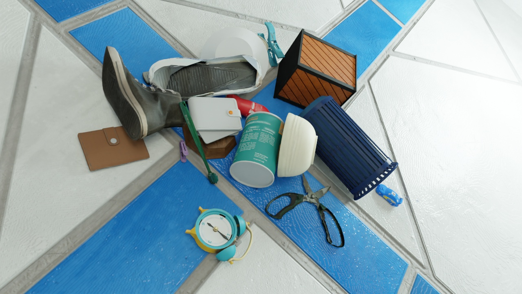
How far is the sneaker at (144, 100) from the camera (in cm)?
81.0
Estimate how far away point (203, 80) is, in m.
0.862
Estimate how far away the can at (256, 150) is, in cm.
85.3
